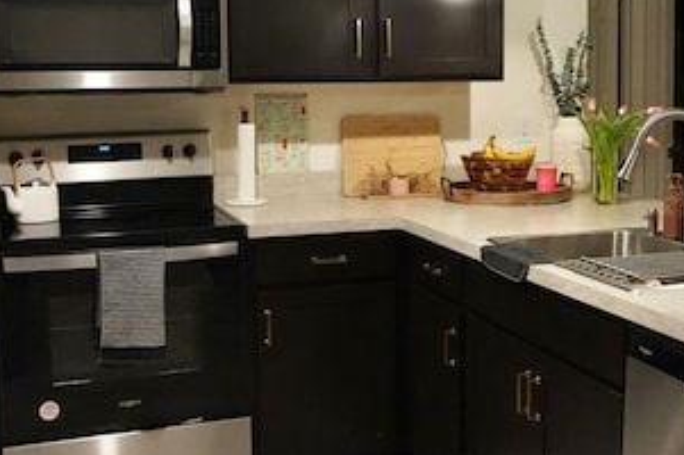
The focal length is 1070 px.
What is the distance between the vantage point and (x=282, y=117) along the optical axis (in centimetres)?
409

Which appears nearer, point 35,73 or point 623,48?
point 35,73

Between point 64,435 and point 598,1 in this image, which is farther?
point 598,1

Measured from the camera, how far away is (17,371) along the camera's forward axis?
331cm

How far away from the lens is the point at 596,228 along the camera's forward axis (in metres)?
3.23

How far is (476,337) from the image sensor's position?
10.2ft

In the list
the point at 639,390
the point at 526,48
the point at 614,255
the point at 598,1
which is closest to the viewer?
the point at 639,390

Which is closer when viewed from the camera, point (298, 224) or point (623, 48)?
point (298, 224)

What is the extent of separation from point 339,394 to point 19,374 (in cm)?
102

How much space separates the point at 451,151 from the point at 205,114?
100cm

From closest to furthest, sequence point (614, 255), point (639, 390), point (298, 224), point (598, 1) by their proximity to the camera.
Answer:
point (639, 390) < point (614, 255) < point (298, 224) < point (598, 1)

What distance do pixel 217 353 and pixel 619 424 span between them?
4.90 ft

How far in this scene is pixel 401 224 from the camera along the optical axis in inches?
141

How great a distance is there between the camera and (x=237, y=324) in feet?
11.4

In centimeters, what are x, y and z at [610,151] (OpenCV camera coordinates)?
(95, -27, 372)

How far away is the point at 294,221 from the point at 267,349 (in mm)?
423

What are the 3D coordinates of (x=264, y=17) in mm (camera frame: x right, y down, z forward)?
(-266, -726, 3673)

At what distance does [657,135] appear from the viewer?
220 inches

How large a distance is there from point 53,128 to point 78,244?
0.71 meters

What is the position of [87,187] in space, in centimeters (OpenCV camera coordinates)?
(-88, -14, 376)

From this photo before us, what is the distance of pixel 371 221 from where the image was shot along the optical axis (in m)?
3.57

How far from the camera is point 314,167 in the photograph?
415 cm

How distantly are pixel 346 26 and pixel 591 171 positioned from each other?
3.63 feet
